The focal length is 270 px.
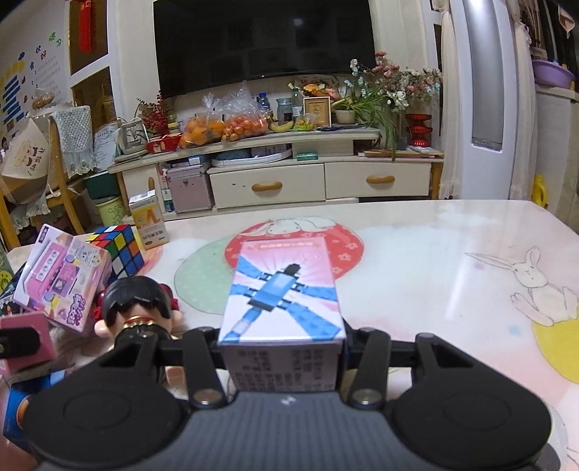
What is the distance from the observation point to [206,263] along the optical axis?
0.801 ft

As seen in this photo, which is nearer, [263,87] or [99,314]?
[99,314]

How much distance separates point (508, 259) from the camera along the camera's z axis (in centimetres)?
19.9

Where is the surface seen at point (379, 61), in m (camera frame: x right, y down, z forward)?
(0.438, -0.932, 1.011)

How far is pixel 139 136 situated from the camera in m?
1.129

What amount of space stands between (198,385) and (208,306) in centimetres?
14.0

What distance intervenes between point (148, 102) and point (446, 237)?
1.523m

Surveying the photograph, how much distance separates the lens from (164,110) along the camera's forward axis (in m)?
1.158

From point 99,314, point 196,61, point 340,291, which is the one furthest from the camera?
point 196,61

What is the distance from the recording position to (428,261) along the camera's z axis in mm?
214

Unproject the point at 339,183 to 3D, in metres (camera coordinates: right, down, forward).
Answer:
(0.212, -0.297, 1.095)

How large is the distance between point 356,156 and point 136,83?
1.244 metres

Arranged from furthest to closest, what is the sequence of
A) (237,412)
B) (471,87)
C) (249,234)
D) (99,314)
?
(471,87)
(249,234)
(99,314)
(237,412)

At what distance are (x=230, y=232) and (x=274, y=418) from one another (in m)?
0.260

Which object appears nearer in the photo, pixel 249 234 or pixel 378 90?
pixel 249 234

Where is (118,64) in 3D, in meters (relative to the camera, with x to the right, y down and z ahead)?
(-0.964, -1.074, 1.015)

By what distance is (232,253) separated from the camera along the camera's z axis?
0.843 ft

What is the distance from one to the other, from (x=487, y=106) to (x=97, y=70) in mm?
2060

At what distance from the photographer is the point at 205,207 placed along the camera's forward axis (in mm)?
1163

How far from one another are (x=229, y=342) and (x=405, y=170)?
1.166m

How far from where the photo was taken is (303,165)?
106.4cm

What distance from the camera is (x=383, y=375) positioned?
64 mm
